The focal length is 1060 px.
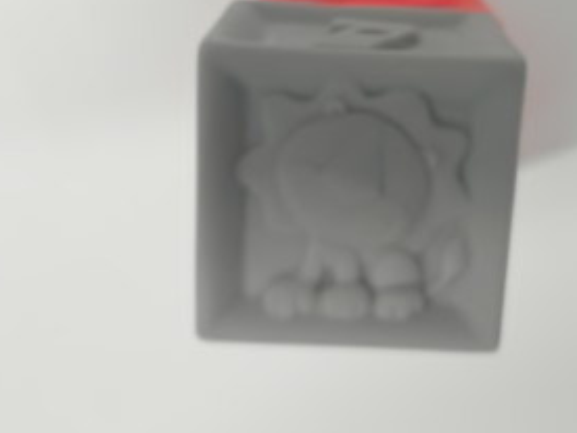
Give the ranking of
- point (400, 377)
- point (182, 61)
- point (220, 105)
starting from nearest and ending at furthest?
point (220, 105), point (182, 61), point (400, 377)

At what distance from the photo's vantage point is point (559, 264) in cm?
28.9

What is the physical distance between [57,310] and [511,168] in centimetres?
16.8

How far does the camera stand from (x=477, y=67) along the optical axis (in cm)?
17.0

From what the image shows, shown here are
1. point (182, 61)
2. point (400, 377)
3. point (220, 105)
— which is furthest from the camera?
point (400, 377)

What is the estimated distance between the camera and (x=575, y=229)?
286mm

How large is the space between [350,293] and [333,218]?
13mm

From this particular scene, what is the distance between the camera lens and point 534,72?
0.894 feet

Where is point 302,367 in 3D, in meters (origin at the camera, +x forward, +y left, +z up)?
(0.305, -0.004, -0.043)

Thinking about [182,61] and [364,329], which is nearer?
[364,329]

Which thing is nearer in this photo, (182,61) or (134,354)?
(182,61)

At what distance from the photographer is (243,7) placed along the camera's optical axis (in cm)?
21.3

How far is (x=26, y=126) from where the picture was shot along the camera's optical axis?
0.942 feet

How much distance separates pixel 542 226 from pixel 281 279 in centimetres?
12.6

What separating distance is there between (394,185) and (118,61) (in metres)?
0.125

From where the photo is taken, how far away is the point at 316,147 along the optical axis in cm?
17.6

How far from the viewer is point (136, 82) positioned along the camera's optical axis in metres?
0.281

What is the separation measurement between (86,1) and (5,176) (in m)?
0.054

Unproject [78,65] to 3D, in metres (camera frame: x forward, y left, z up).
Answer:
(0.281, 0.055, 0.040)

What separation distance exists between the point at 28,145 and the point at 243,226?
126 millimetres

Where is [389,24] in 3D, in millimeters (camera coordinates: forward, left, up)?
(206, -20, 38)

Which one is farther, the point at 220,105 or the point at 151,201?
the point at 151,201

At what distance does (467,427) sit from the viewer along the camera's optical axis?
12.12 inches
